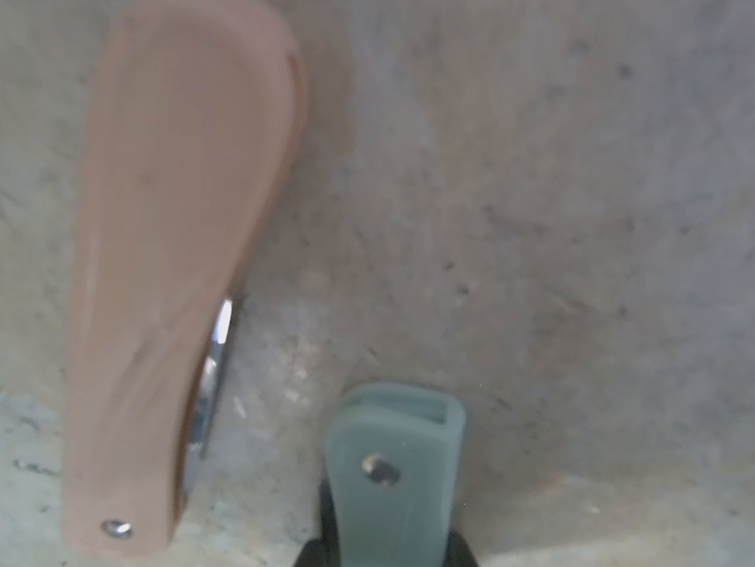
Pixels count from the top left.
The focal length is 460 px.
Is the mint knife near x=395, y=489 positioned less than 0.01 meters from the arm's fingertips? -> No.
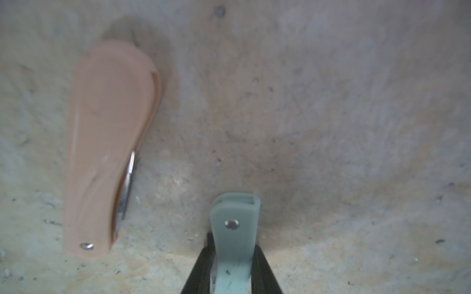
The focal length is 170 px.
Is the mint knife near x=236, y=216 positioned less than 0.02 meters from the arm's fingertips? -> No.
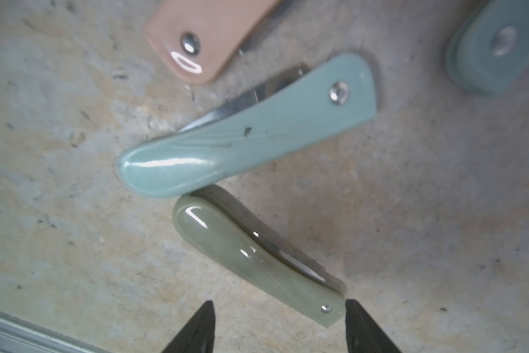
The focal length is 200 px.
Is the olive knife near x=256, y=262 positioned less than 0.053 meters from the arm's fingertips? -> Yes.
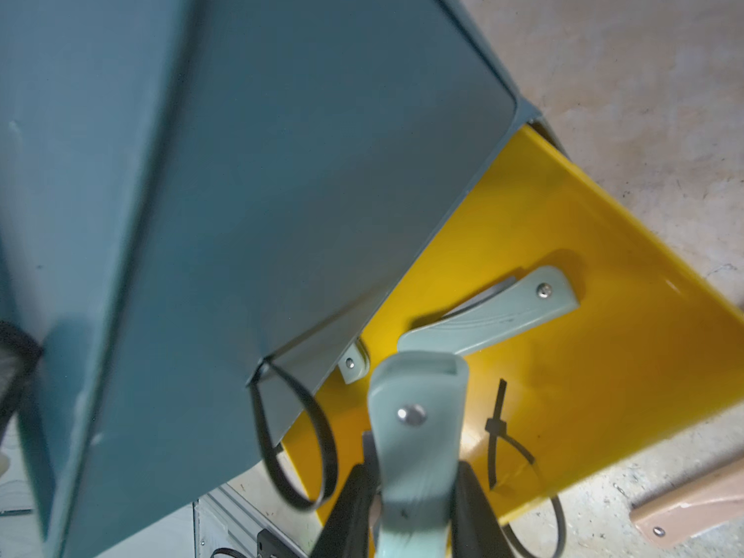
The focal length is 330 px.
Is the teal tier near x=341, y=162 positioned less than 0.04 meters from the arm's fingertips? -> No.
